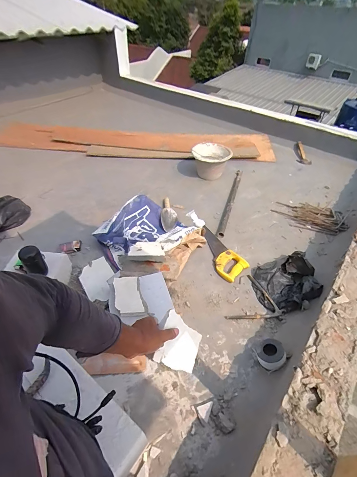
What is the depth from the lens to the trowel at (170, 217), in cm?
133.1
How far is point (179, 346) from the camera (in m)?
0.61
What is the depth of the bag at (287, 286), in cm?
102.0
